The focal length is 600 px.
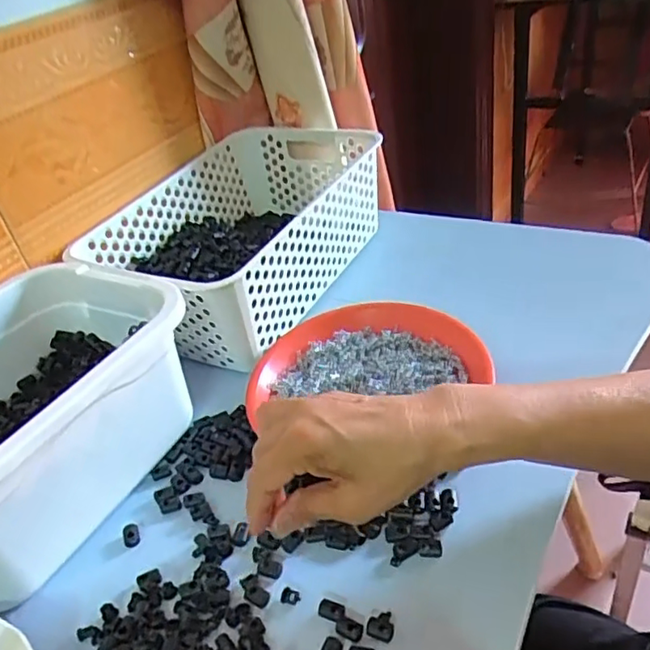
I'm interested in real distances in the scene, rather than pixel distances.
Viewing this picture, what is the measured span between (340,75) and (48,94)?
0.325m

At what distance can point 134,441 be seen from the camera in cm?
45.5

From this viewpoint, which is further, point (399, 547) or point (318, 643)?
point (399, 547)

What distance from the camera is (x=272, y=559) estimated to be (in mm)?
391

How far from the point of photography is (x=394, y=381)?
495 mm

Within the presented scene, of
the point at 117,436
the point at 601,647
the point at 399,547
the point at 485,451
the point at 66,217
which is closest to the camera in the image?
the point at 485,451

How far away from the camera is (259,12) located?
0.641 metres

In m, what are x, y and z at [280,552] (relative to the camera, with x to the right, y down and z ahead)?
(-0.029, 0.151, 0.396)

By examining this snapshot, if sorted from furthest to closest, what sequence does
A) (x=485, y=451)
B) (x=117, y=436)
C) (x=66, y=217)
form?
(x=66, y=217) → (x=117, y=436) → (x=485, y=451)

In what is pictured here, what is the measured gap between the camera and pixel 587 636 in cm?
50.2

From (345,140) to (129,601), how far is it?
0.498m

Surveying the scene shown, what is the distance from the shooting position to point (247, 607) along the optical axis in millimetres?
367

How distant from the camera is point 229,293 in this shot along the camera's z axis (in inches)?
18.94

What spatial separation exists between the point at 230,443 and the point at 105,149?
0.317m

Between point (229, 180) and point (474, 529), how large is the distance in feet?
1.637

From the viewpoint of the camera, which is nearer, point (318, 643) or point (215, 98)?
point (318, 643)

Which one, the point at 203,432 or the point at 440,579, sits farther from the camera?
the point at 203,432

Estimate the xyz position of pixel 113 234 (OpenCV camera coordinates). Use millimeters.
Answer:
(-211, -90, 597)

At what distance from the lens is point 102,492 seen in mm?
446

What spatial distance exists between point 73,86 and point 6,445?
352 mm

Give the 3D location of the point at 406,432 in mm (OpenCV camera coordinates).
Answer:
(46, 60, 335)

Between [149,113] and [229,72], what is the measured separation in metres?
0.102

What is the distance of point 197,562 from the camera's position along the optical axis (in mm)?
399
